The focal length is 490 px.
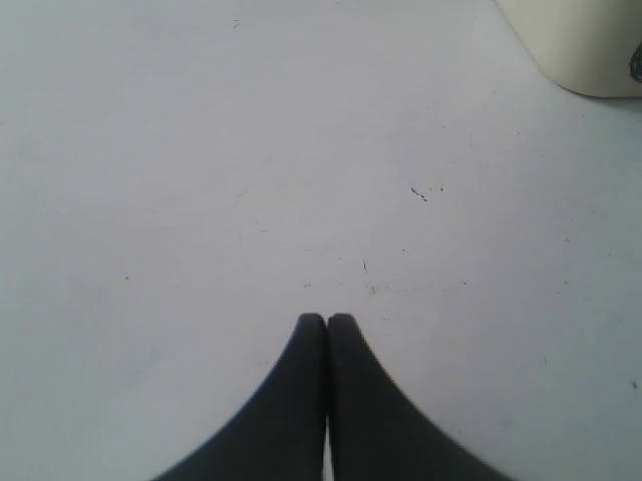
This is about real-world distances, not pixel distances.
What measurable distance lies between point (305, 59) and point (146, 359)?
276 mm

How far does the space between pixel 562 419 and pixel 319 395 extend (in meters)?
0.176

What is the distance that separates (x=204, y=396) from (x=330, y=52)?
0.996 feet

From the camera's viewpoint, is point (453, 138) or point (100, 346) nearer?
point (100, 346)

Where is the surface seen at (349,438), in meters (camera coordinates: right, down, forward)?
(0.004, 0.031, 0.069)

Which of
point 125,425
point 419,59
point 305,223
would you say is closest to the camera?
point 125,425

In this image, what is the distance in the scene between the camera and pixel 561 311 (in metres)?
0.252

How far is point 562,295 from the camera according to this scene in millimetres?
259

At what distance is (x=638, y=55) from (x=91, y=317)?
0.390m

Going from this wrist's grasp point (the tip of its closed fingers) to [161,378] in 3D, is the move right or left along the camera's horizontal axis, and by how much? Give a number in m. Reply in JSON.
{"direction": "left", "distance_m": 0.070}

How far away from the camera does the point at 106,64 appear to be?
0.383 meters

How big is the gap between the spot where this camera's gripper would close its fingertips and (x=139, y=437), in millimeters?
121

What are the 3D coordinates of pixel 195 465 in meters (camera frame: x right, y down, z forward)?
(-0.015, 0.030, 0.061)

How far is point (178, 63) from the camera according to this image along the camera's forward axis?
1.282 feet

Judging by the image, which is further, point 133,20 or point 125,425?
point 133,20

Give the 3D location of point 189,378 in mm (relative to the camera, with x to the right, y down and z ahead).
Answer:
(-56, 69, 215)

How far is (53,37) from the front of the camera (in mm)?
406

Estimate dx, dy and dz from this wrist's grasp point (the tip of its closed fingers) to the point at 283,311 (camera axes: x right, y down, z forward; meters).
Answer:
(-0.019, 0.014, 0.121)

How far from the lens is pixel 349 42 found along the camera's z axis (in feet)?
1.408

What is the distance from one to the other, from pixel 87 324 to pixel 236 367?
2.88 inches

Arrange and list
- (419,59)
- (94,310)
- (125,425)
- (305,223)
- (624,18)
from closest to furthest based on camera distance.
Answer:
(125,425)
(94,310)
(305,223)
(624,18)
(419,59)

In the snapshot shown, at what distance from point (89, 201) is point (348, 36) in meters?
0.266

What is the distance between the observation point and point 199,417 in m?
0.205

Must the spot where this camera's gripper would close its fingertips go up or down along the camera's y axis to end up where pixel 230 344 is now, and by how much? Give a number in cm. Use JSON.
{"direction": "down", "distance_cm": 2.6}

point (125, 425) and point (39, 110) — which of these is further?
point (39, 110)

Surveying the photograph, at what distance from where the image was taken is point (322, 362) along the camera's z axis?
9.2 centimetres

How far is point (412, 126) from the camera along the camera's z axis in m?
0.352
